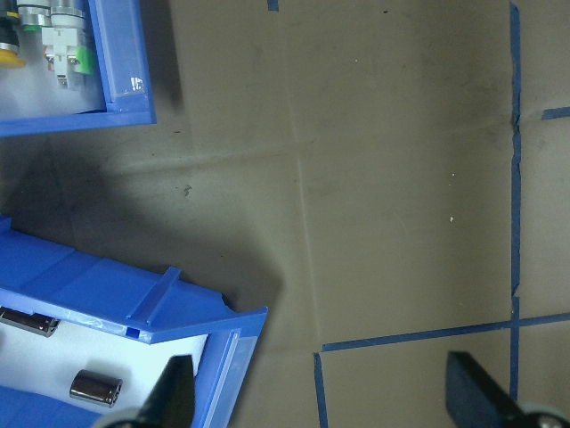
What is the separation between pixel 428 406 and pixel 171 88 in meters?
0.48

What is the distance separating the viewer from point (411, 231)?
45.6 centimetres

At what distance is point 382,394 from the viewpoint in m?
0.50

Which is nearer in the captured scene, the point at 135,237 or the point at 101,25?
the point at 101,25

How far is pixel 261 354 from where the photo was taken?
48.7 centimetres

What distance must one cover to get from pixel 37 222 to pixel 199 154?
0.633 ft

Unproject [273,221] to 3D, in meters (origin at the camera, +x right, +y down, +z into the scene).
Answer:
(-0.016, 0.009, 0.450)

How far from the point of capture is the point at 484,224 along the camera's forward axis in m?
0.46

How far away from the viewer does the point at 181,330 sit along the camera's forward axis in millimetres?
337

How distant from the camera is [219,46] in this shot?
0.41 metres

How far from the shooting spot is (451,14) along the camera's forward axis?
40.6cm

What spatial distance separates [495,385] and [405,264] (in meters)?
0.35

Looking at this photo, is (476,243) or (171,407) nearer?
(171,407)

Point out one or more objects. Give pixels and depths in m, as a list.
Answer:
- box (134,294): 0.388 m

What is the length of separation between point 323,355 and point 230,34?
0.37 meters

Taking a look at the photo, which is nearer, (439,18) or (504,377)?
(439,18)

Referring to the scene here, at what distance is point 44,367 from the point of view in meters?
0.47

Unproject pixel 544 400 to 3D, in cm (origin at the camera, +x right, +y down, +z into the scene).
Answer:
(32.1, 23.5, 51.3)
